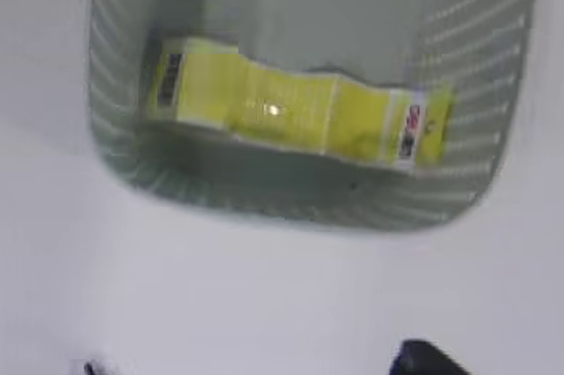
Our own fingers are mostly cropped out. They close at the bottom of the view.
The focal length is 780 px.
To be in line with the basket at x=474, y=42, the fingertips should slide 140mm to the right.
